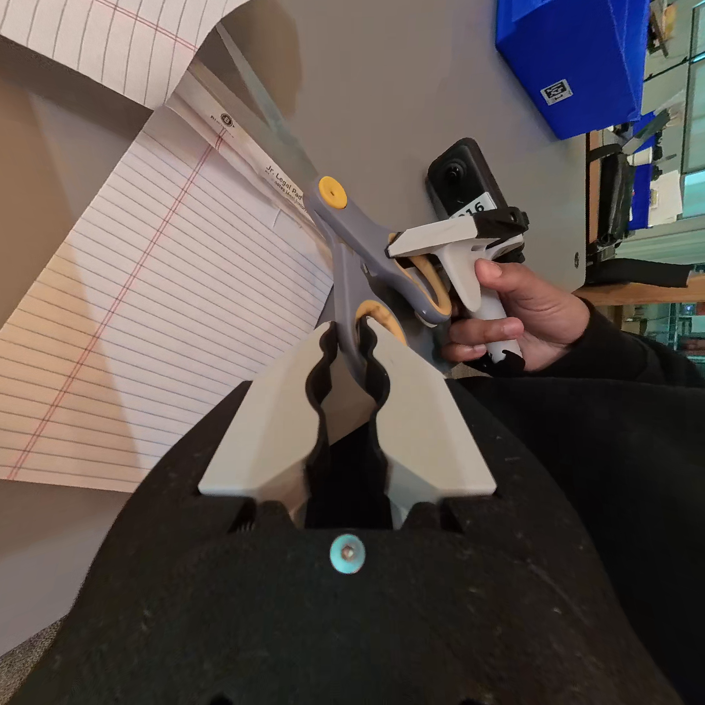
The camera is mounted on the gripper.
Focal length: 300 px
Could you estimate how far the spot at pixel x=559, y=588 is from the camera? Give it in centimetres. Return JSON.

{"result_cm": 4.9}

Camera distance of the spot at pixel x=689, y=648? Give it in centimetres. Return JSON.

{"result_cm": 12.3}

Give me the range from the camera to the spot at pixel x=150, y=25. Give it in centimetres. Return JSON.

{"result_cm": 11.3}

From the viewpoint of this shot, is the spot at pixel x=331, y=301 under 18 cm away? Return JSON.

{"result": false}

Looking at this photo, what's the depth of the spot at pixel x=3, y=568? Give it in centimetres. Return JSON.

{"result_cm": 12.1}

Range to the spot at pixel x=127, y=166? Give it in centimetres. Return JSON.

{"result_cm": 13.6}

